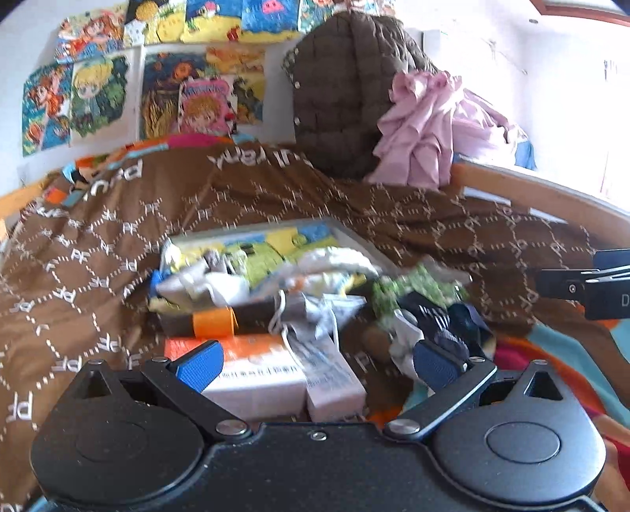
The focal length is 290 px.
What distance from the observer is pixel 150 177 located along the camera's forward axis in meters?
0.623

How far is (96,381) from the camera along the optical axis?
7.1 cm

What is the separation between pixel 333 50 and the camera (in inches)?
31.26

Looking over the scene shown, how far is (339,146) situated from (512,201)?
56.2 centimetres

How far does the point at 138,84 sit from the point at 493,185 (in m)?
1.275

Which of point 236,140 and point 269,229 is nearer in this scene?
point 269,229

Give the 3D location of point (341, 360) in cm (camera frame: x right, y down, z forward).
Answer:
(2.4, 9.4, 29.9)

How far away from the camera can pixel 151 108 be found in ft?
2.960

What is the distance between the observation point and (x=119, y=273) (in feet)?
1.365

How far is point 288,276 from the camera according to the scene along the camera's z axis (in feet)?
1.325

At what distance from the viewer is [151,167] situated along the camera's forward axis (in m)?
0.643

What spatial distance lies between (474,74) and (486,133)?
1653 mm

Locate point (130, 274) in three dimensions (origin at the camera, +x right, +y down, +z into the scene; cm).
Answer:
(-32.2, 0.5, 42.9)

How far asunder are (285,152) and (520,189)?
0.626 m

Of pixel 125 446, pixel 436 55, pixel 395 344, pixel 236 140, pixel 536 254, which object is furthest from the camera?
pixel 436 55

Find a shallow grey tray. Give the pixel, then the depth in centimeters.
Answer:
(354, 236), 56.9 centimeters

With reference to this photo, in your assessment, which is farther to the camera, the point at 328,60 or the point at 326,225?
the point at 328,60

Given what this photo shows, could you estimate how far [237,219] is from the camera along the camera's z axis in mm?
629
